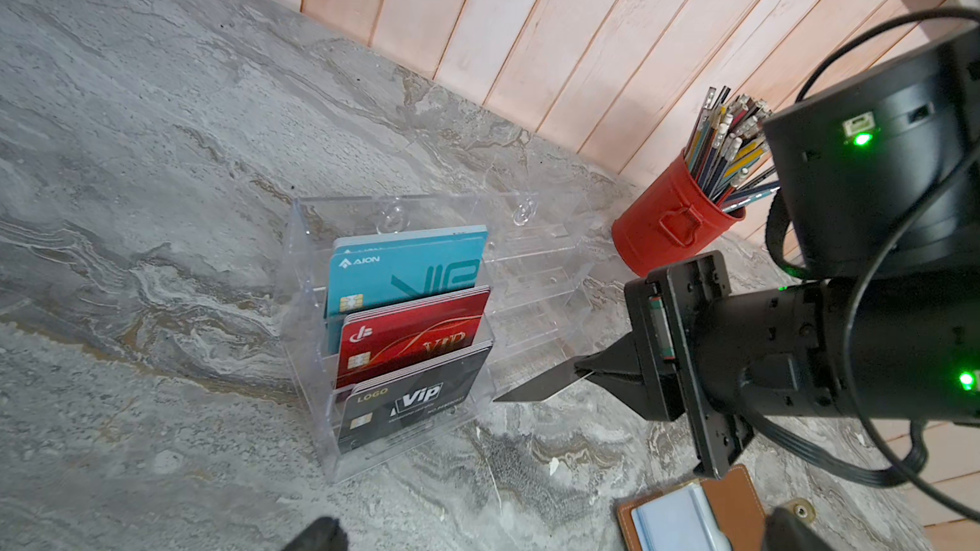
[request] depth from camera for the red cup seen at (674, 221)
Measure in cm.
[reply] Around 44.6 cm.
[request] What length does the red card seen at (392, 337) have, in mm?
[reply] around 80 mm
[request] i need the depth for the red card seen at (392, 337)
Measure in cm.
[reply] I'd say 22.0 cm.
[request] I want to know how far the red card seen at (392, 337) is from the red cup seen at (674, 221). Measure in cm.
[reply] Somewhere around 32.3 cm.
